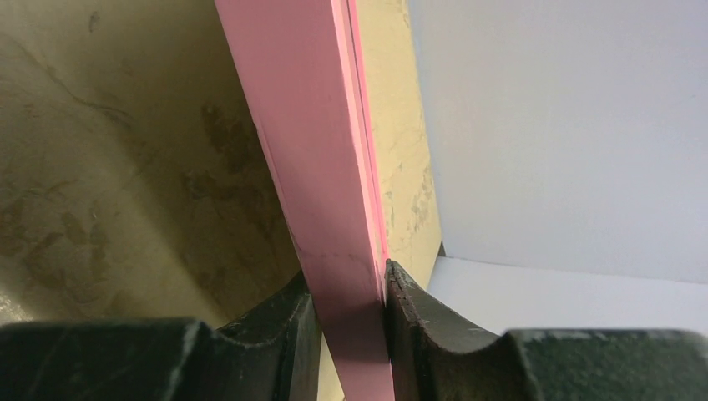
Work out whether the spot at (329, 330) or the spot at (199, 140) is the more distant one. The spot at (199, 140)
Can you tell how far the spot at (237, 265) is from the camera? 29.9 centimetres
Tell me if the spot at (520, 58) is beyond 130 centimetres from the camera. Answer yes or no. No
How much distance separates the camera from the spot at (317, 225)? 9.2 centimetres
Give me the depth of the spot at (163, 249). 23.6 centimetres
dist the spot at (163, 249) to the spot at (199, 140)? 7.9 centimetres
